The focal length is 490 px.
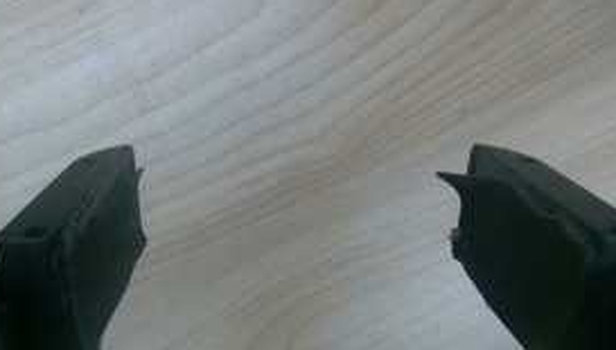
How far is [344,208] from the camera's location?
18.0 cm

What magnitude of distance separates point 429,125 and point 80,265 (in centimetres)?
14.3

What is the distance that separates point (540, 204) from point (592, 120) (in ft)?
0.425

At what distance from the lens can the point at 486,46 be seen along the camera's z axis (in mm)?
195

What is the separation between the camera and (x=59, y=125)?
0.576 feet

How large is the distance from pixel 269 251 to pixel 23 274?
0.111 metres

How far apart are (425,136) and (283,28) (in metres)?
0.068

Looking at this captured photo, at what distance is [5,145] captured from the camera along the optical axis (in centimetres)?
17.3

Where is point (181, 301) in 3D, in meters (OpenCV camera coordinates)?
(-0.045, 0.045, 0.170)

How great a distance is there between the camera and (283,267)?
0.573ft

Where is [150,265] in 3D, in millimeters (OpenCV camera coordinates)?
(-57, 32, 171)

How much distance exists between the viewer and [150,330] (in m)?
0.167

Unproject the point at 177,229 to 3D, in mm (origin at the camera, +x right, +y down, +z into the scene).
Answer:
(-47, 20, 174)

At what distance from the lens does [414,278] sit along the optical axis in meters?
0.178

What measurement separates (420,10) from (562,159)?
0.078 metres

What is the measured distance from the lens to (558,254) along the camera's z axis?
0.080 metres

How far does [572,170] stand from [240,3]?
0.460ft

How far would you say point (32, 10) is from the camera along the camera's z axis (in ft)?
0.595
